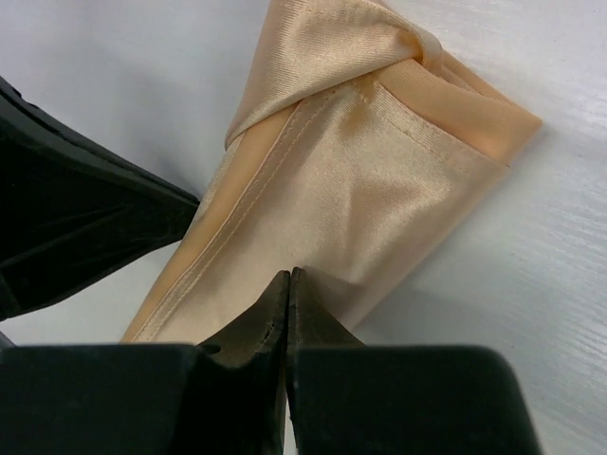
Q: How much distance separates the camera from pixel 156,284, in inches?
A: Somewhere near 6.8 in.
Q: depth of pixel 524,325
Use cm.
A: Looks like 12.5 cm.
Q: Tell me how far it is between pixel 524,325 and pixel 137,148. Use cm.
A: Roughly 19.2 cm.
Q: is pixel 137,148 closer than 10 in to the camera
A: Yes.
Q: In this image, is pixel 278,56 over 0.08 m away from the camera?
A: Yes.
